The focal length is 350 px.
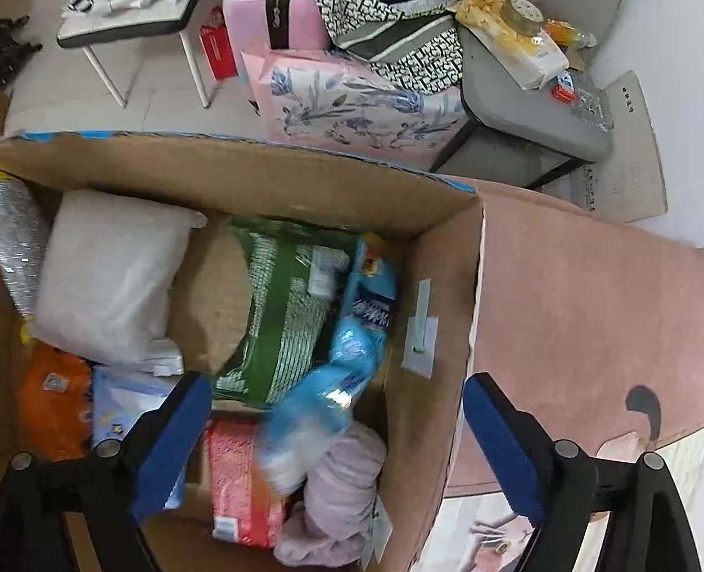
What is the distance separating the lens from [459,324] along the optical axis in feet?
0.460

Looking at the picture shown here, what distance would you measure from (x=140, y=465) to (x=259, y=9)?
0.733 meters

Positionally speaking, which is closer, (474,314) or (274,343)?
(474,314)

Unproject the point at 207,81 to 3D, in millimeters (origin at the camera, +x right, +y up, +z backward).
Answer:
(-456, 650, -912)

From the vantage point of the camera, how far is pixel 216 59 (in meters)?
0.831

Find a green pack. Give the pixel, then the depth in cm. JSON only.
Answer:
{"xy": [283, 310], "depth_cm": 17.7}

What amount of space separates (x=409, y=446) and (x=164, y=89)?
1232mm

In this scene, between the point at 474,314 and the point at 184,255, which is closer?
the point at 474,314

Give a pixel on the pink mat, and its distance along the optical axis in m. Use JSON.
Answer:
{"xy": [592, 321], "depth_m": 0.262}

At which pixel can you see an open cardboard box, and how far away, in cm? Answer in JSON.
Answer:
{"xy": [451, 327], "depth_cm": 14.7}

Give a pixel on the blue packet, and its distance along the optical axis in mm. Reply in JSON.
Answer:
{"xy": [339, 355], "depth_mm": 188}

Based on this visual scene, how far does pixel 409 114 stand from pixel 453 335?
2.248 feet

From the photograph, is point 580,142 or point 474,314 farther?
point 580,142

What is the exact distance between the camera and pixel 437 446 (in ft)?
0.449

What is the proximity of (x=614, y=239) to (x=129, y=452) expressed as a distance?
1.246 ft

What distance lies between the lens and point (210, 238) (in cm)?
21.7

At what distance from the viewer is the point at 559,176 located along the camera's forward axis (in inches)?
30.78

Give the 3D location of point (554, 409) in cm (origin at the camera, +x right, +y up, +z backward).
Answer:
(17.5, -10.7, -25.4)

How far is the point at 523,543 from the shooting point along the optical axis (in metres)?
0.246

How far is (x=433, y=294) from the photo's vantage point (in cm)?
17.1

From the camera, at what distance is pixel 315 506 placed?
0.170 meters
